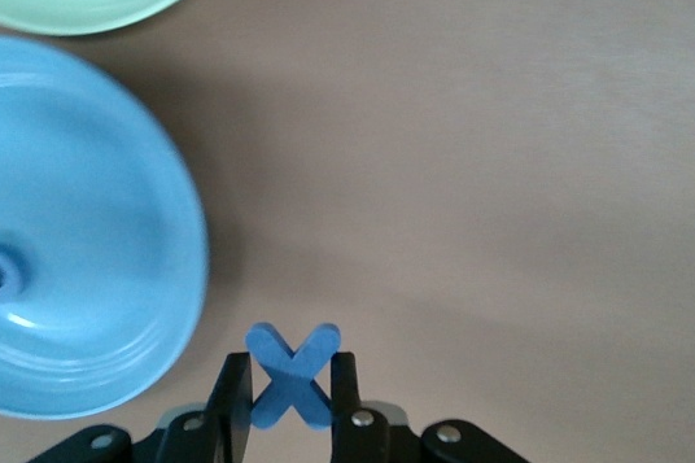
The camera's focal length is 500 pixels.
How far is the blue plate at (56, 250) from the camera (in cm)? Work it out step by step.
Actual size ≈ 19.6 cm
Edges: (56, 49), (56, 418)
Size in pixels = 418 - 49 = 369 px
Depth = focal length · actual size / size in pixels = 500 · 19.6 / 369 = 26.6 cm
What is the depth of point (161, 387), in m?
0.291
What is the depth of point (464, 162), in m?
0.242
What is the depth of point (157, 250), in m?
0.267
